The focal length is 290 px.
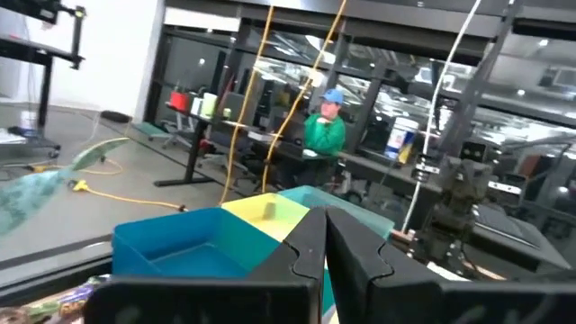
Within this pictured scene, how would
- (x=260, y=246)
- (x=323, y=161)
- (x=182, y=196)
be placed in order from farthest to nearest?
(x=182, y=196)
(x=323, y=161)
(x=260, y=246)

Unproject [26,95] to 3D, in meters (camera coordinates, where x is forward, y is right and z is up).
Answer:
(3.317, -3.038, 0.798)

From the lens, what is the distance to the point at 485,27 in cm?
297.8

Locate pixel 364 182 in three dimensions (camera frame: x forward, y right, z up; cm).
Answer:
(115.7, 29.1, -6.7)

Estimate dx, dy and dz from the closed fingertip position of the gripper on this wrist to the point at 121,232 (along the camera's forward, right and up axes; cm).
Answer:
(25.1, -22.1, -6.5)

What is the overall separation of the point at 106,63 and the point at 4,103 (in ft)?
4.588

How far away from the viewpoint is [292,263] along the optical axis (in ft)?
0.203

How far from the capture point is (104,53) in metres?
4.269

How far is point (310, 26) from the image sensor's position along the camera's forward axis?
142.69 inches

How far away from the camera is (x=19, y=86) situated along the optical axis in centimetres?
322.5

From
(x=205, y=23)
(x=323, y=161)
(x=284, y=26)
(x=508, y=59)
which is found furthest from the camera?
(x=205, y=23)

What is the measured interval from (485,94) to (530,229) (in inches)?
106.22

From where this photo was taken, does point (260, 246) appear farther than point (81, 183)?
No

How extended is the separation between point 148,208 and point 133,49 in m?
3.395

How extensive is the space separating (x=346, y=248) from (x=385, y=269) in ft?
0.047

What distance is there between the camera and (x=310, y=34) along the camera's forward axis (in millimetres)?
3731

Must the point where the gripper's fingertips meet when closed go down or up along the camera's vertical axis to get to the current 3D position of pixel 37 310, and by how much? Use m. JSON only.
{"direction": "down", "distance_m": 0.117}

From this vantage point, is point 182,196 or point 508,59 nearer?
point 182,196

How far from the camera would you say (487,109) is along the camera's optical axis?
323.6 centimetres

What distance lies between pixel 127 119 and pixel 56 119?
3.289 ft

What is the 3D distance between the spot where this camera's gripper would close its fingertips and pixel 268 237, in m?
0.356

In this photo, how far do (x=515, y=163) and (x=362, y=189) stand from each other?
9.827 ft

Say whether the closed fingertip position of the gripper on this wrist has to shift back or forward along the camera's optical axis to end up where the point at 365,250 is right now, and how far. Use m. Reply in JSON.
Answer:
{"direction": "back", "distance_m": 0.042}

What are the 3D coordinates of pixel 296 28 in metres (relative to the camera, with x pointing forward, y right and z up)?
(3.801, 0.076, 1.792)

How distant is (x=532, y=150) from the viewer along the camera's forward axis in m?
3.121

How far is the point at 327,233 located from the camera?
8.5 centimetres

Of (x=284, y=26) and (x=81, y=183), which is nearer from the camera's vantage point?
(x=81, y=183)
